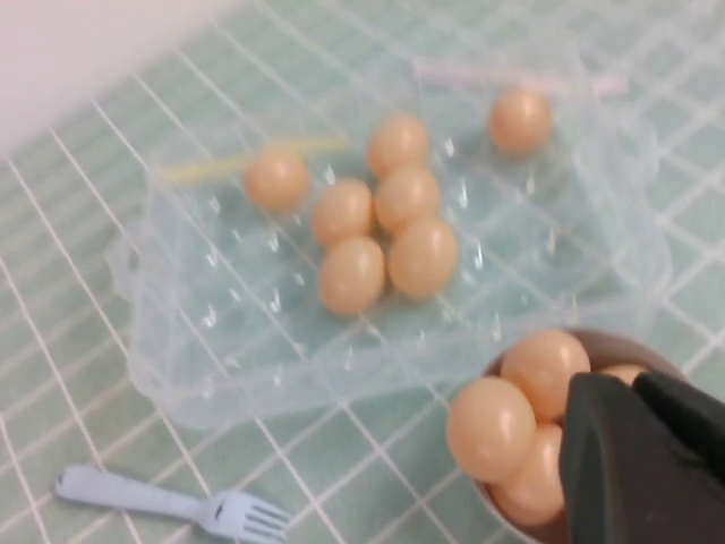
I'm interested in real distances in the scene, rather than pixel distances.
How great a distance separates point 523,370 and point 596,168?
199mm

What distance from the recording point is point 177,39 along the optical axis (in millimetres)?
704

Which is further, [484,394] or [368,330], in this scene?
[368,330]

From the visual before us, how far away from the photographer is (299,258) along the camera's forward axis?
1.640 feet

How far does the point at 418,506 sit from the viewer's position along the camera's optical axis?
379 mm

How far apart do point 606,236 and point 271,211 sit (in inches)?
9.66

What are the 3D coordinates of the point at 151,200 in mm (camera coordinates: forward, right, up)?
(574, -177, 66)

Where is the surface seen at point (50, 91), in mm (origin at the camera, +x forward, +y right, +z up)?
(652, -294, 176)

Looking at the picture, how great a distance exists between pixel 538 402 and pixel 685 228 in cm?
18.2

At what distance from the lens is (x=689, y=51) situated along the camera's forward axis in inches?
20.95

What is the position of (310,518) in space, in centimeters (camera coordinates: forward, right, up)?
(39.0, -3.0, -13.5)

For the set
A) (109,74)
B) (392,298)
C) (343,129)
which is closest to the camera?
(392,298)

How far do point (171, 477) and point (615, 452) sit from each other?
0.38 meters

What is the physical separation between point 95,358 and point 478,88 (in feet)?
1.18

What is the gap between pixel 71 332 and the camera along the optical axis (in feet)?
1.68

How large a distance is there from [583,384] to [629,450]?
0.076ft

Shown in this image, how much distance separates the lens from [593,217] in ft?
1.51

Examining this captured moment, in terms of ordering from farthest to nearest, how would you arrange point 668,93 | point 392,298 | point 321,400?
1. point 668,93
2. point 392,298
3. point 321,400

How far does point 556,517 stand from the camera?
0.34m

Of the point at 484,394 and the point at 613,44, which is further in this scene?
the point at 613,44

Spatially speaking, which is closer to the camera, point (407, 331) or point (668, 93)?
point (407, 331)

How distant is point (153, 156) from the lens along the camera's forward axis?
0.61 metres

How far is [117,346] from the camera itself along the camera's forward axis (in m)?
0.49
